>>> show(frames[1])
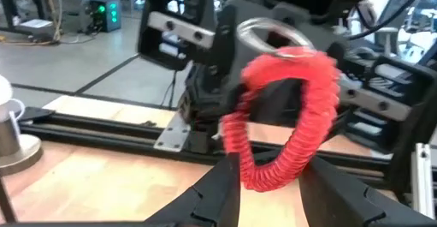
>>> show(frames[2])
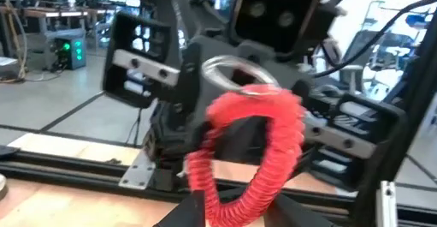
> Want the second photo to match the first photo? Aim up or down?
Down
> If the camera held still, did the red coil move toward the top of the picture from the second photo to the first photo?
Yes
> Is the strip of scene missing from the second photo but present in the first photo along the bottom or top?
Bottom
